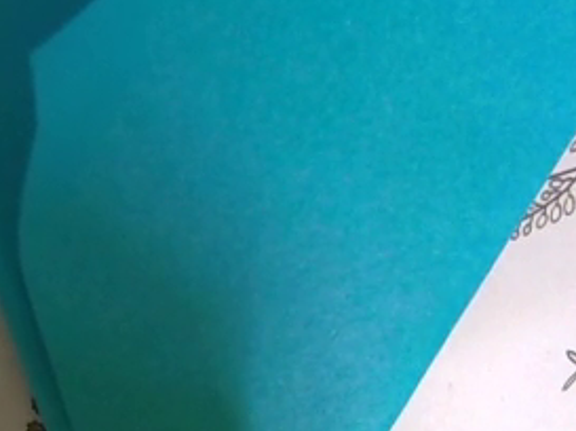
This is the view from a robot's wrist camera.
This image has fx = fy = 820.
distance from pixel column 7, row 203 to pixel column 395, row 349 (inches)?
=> 2 in
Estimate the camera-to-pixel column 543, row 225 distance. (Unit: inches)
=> 4 in
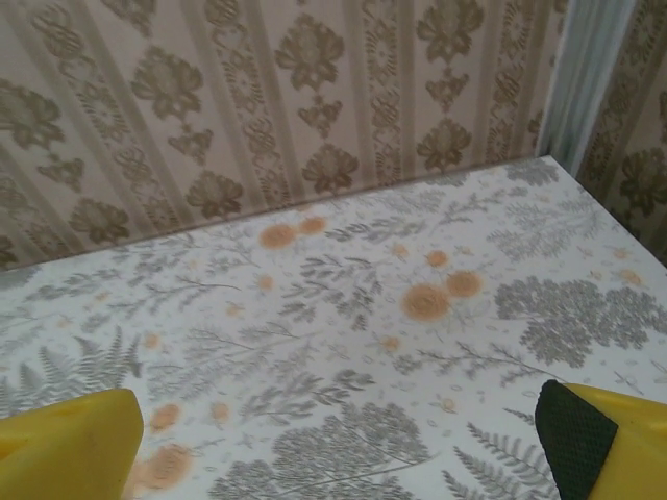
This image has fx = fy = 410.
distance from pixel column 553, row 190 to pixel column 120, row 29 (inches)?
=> 18 in
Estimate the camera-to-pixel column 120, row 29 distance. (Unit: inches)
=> 14 in
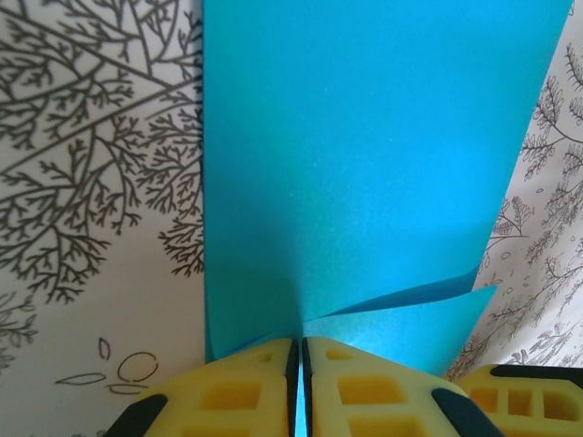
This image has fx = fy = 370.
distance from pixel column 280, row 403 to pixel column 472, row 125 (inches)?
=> 3 in
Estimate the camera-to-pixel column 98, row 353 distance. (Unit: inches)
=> 3 in
